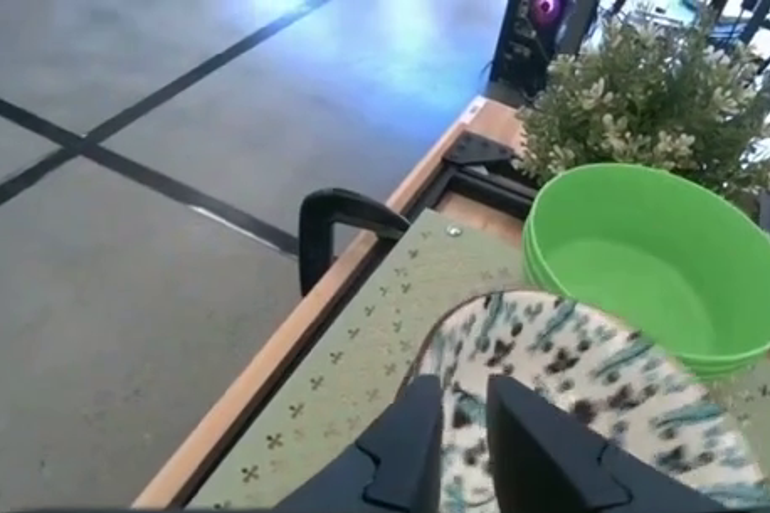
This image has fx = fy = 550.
To line up with the plain green bowl at (643,246), the gripper must shift right.
Moving straight along its axis, the tool tip reaches the level of the plain green bowl at (643,246) after 17.3 cm.
